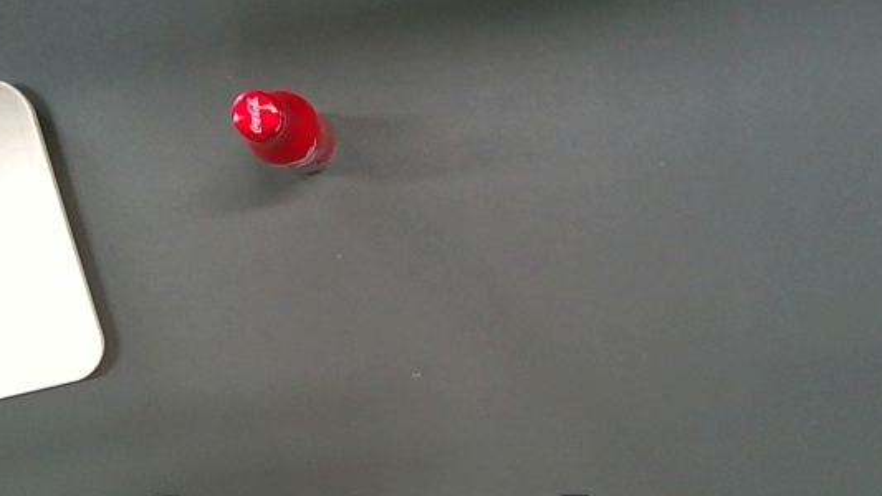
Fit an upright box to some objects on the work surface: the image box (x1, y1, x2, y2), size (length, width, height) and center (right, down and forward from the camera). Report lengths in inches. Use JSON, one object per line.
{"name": "red bottle", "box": [232, 89, 334, 174], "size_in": [1.9, 1.8, 6.2], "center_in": [-4.1, -3.1, 18.3]}

